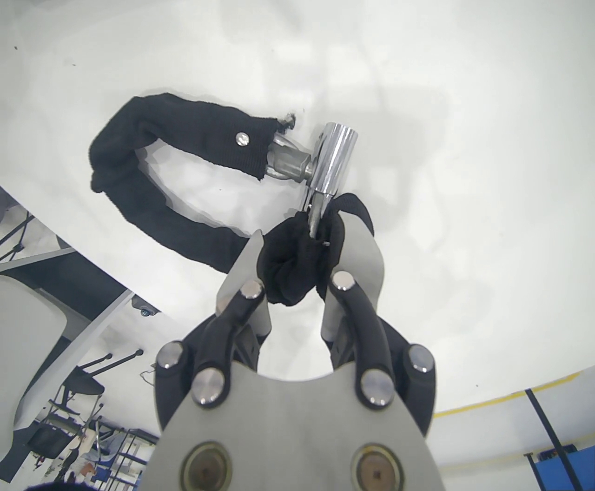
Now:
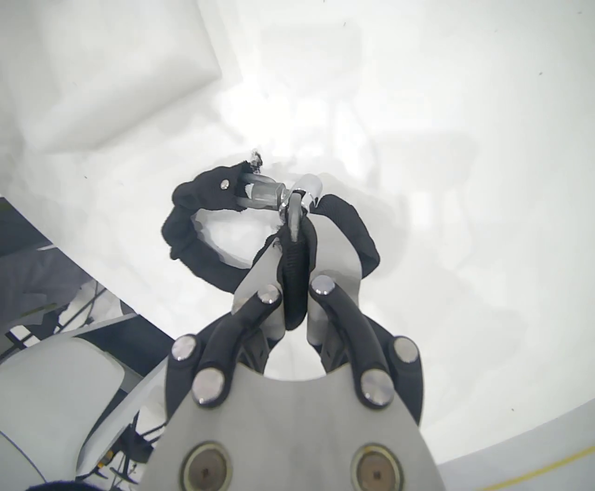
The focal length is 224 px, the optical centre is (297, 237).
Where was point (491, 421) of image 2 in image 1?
[454, 392]
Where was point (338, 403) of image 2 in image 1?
on the gripper
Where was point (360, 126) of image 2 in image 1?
[482, 59]
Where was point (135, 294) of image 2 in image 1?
[85, 237]
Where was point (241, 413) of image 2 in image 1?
on the gripper
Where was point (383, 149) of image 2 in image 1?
[496, 102]
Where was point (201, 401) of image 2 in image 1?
on the gripper
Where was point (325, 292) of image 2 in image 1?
moved
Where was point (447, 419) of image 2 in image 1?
hidden
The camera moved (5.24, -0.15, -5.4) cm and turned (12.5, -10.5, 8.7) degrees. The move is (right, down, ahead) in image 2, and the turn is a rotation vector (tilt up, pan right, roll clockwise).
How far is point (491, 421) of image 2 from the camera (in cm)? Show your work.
Same point in image 1: (454, 392)
Lens distortion: too large to triangulate
Depth ≈ 24.3 cm
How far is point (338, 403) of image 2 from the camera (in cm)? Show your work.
Same point in image 1: it moves with the camera, so can't triangulate
Depth ≈ 5.5 cm
